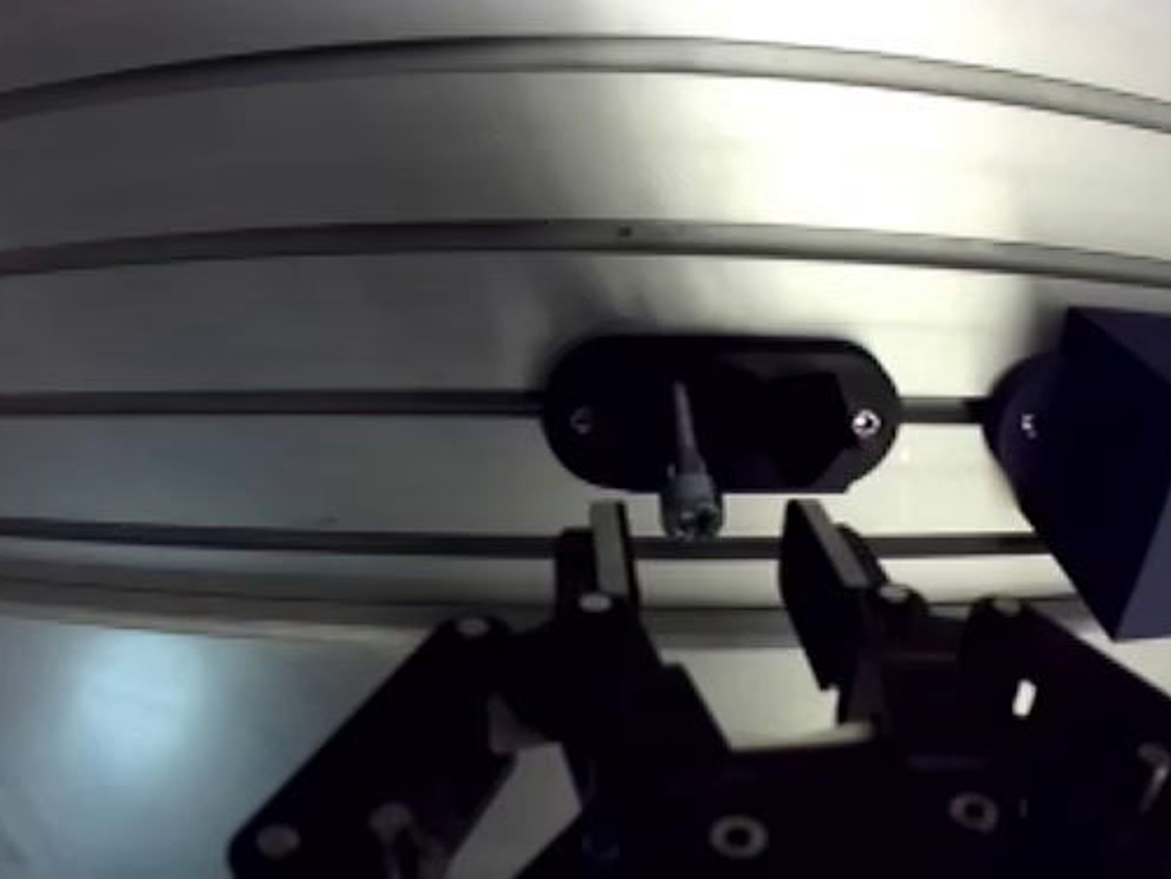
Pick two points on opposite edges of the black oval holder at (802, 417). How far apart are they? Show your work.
Physical size ~ 10.4 cm
Edges: (543, 410), (900, 418)
Apparent size = sqrt((900 - 543)**2 + (418 - 410)**2) = 357 px
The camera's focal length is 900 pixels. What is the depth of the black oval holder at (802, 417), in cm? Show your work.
Distance = focal length * physical size / apparent size = 900 * 10.4 / 357 = 26.2 cm
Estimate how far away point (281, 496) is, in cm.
27.7
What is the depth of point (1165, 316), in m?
0.23
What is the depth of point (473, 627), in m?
0.13
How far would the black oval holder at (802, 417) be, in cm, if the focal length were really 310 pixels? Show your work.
Distance = focal length * physical size / apparent size = 310 * 10.4 / 357 = 9.0 cm
